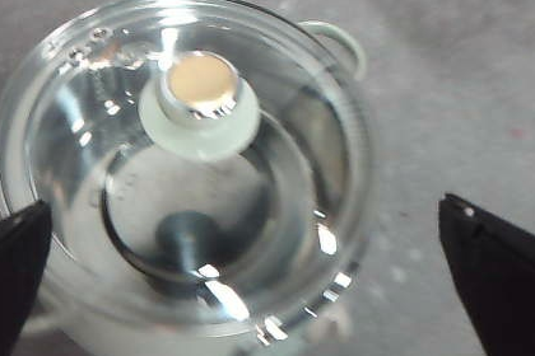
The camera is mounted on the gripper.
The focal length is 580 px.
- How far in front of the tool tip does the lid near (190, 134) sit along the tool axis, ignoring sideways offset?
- approx. 18.2 centimetres
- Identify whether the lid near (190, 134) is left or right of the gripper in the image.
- left
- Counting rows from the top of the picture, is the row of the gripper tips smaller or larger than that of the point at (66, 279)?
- smaller
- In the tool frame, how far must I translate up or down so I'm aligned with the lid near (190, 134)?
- 6.0 centimetres down
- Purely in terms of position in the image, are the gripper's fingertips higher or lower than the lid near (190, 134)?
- lower
